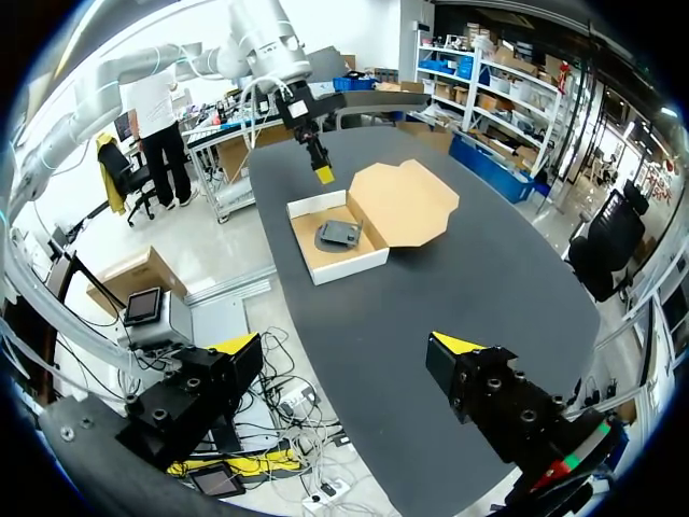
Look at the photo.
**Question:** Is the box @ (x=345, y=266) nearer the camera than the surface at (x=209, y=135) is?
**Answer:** Yes.

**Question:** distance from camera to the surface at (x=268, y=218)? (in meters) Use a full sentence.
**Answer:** Looking through the camera, the surface at (x=268, y=218) is about 0.508 meters away.

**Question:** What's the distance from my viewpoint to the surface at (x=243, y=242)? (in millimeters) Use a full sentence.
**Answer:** Measured from the camera, the surface at (x=243, y=242) is 1483 millimeters away.

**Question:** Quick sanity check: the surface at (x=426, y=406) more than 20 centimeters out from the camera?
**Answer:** Yes.

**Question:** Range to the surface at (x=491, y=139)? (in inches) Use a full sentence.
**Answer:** The distance between the lens and the surface at (x=491, y=139) is 85.0 inches.

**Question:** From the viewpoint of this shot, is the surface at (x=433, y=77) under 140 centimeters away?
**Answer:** No.

